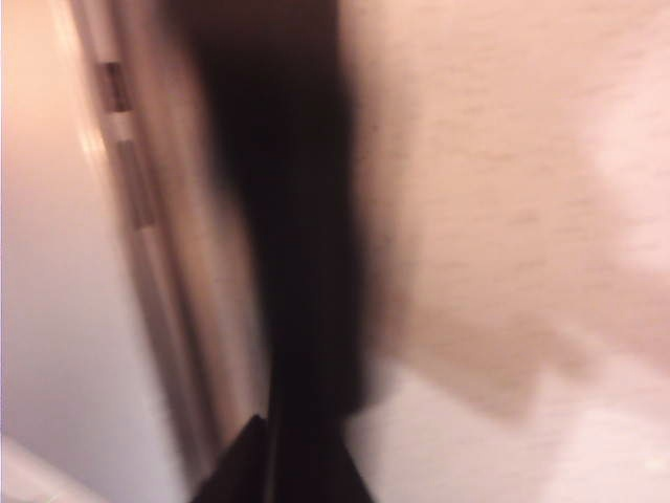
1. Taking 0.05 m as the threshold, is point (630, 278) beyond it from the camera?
Yes.
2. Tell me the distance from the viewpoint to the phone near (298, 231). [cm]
Maybe 11.4 cm.
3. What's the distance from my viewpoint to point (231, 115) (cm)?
11.6 cm or so.
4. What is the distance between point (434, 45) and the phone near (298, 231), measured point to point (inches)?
Roughly 2.0 in.
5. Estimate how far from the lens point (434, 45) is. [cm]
Close to 8.3 cm.
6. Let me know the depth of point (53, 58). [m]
Depth: 0.133 m.
